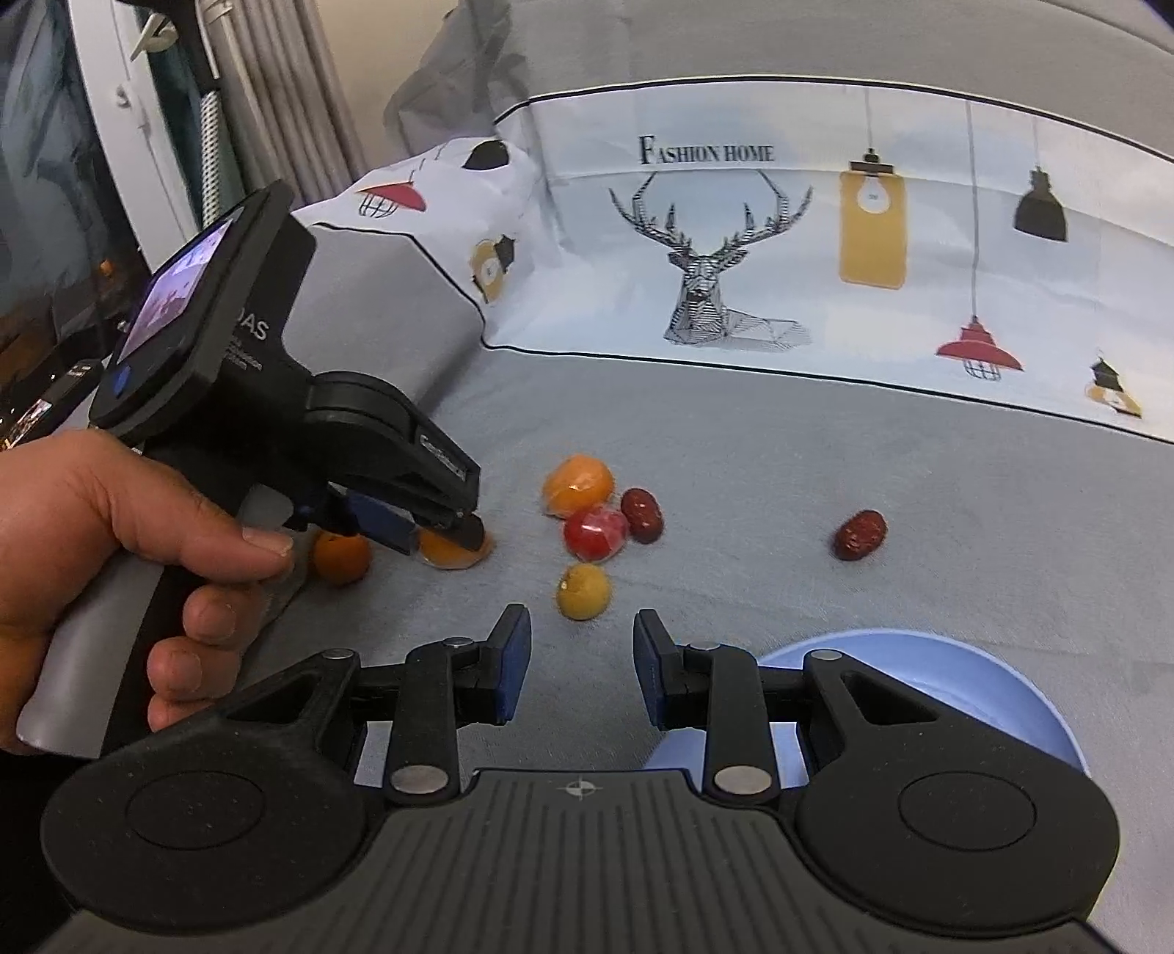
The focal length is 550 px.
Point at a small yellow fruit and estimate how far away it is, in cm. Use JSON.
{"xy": [584, 591], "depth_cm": 26.8}
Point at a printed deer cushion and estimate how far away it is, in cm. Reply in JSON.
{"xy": [808, 243], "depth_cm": 43.0}
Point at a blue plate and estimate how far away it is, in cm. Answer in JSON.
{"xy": [954, 683], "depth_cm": 19.1}
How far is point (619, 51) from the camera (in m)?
0.40
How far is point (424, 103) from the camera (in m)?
0.58
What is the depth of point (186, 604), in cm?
12.4
